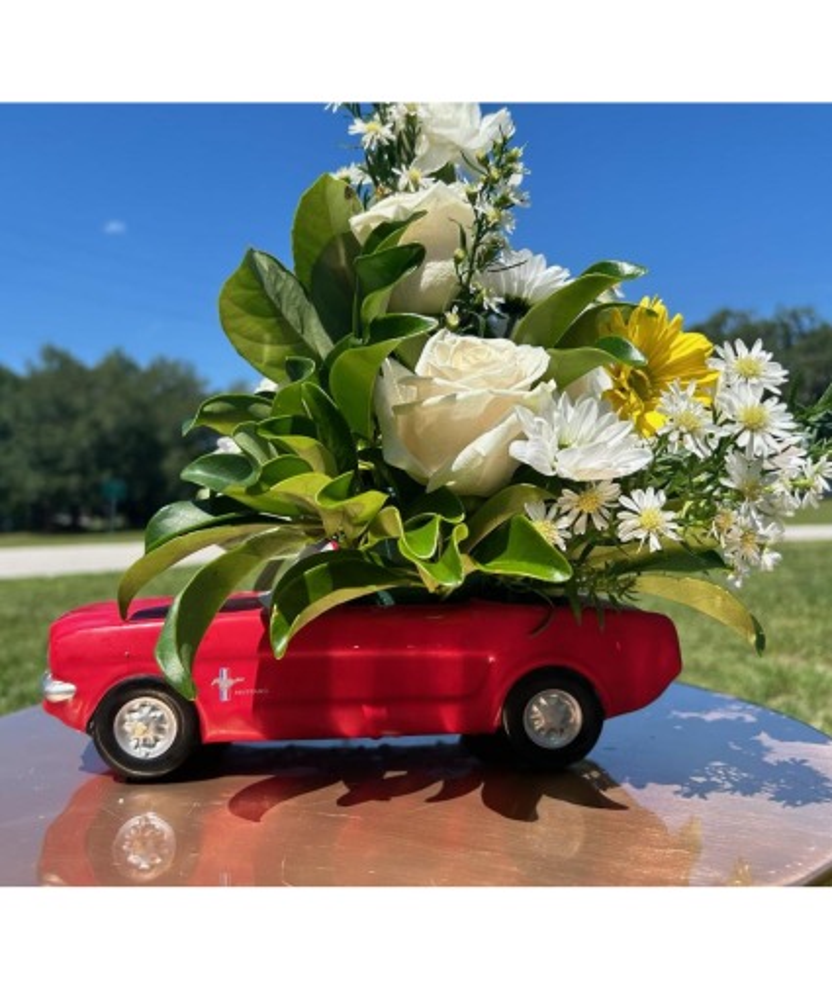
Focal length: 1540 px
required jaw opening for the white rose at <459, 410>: 7.5 centimetres.
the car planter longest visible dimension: 26.9 centimetres.
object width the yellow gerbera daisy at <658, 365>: 5.7 centimetres.
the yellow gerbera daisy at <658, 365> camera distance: 65.6 centimetres.
